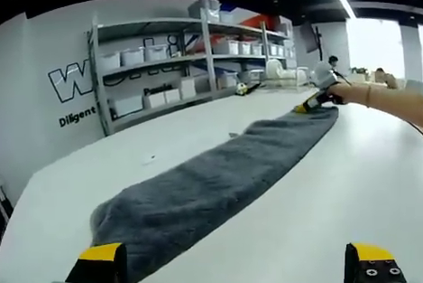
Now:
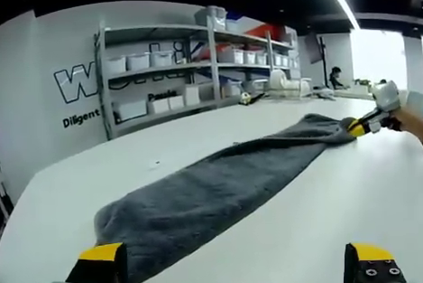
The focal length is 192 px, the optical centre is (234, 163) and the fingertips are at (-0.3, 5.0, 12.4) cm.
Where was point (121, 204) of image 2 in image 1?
[116, 202]
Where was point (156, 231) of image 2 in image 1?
[151, 227]
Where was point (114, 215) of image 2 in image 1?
[108, 213]
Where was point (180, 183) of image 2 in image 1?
[176, 177]
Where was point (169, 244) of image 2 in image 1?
[164, 241]
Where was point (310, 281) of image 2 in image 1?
[308, 278]
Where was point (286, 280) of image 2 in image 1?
[283, 277]
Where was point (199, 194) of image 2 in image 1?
[195, 188]
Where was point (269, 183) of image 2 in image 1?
[266, 174]
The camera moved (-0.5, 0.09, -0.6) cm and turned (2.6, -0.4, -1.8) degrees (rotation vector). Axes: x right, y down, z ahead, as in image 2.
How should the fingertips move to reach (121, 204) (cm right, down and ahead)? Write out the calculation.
In image 1: (116, 202)
Lens distortion: too large to triangulate
Depth by eye ≈ 23.6 cm
Right of the camera ≈ -16.1 cm
Down from the camera ≈ 5.9 cm
From the fingertips = (right, down, depth) − fingertips = (-16.1, 5.9, 23.6) − (-0.3, 5.0, 12.4) = (-15.8, 0.9, 11.2) cm
Between the fingers? no
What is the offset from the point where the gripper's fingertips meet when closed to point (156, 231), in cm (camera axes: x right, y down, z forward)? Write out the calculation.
In image 1: (151, 227)
Lens distortion: too large to triangulate
Depth by eye ≈ 19.9 cm
Right of the camera ≈ -9.0 cm
Down from the camera ≈ 7.8 cm
From the fingertips = (right, down, depth) − fingertips = (-9.0, 7.8, 19.9) − (-0.3, 5.0, 12.4) = (-8.7, 2.8, 7.5) cm
Between the fingers? no
